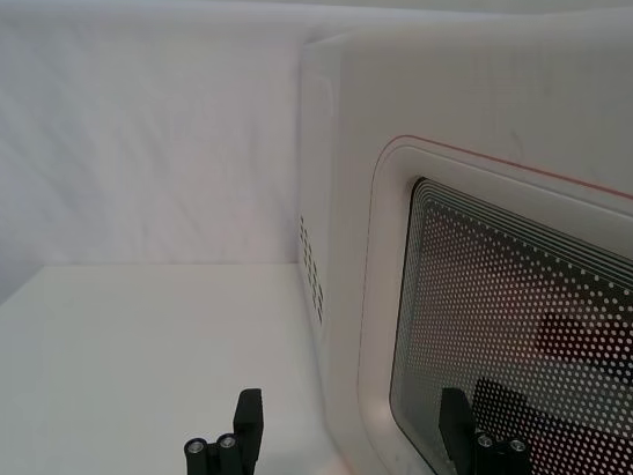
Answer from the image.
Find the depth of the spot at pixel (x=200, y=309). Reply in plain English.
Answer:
I'd estimate 0.465 m.
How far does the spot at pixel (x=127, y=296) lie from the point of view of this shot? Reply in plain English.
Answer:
Its depth is about 0.483 m.
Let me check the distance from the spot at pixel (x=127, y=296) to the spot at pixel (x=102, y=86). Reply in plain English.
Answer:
roughly 0.222 m
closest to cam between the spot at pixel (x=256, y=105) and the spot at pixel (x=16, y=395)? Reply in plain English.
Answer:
It looks like the spot at pixel (x=16, y=395) is nearer.
